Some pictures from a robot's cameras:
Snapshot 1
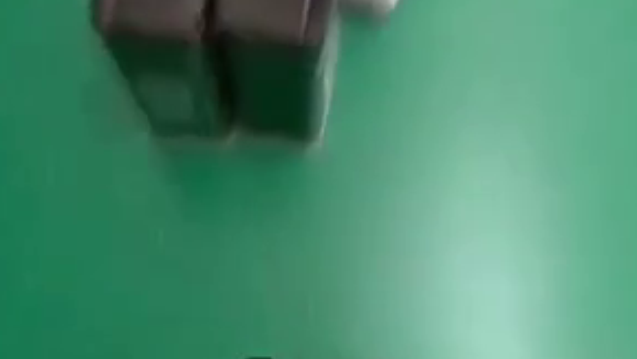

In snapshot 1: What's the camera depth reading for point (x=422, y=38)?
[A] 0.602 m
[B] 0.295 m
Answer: [B] 0.295 m
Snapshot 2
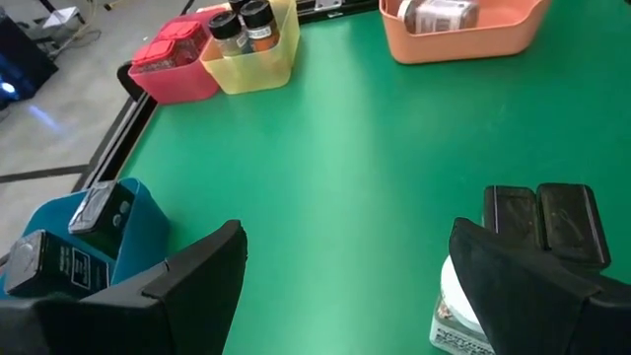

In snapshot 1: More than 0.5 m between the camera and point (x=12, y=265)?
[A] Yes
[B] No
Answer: [B] No
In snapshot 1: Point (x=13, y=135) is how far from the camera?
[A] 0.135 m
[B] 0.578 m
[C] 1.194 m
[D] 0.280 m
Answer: [D] 0.280 m
